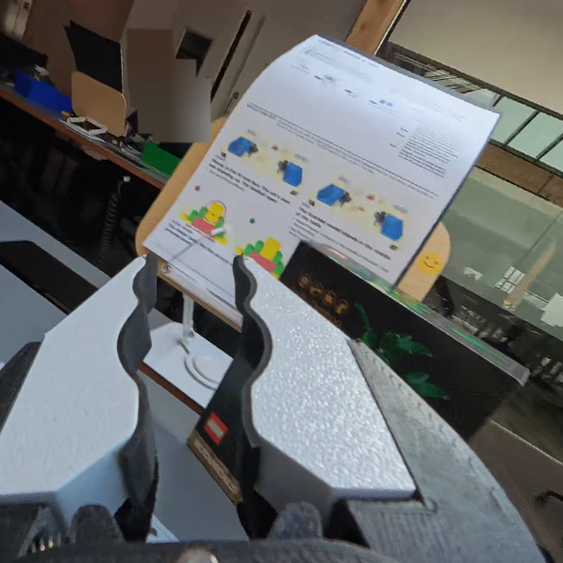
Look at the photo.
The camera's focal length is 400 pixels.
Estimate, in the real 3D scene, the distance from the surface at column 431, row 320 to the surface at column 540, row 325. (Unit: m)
About 4.278 m.

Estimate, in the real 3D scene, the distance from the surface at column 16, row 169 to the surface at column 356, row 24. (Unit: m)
About 2.259 m.

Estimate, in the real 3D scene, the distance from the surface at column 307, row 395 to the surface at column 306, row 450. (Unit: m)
About 0.013 m.

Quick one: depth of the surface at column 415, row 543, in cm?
Around 6.1 cm.

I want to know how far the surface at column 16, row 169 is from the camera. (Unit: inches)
88.5 in from the camera.

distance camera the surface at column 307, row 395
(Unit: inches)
It's 3.2 in away.

